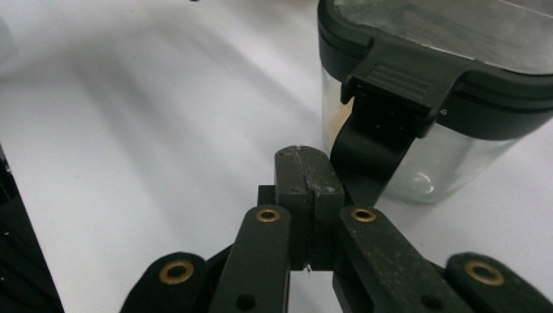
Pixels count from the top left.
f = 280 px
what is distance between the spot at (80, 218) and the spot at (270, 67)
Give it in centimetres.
15 cm
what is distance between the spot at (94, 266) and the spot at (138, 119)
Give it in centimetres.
10 cm
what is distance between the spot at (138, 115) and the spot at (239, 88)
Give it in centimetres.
7 cm
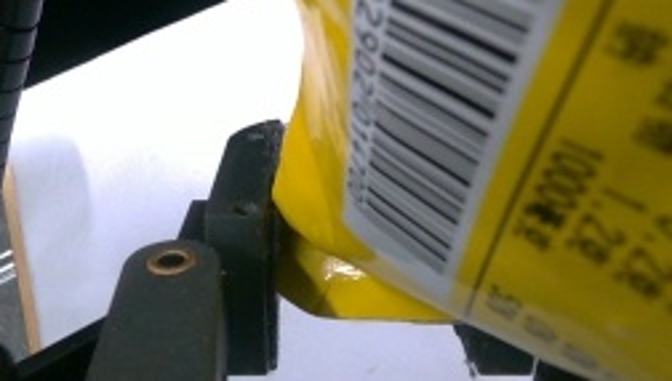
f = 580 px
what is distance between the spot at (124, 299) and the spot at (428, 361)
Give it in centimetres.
15 cm
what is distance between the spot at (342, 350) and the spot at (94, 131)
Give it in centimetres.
20 cm
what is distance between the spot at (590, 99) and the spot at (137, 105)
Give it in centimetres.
32 cm
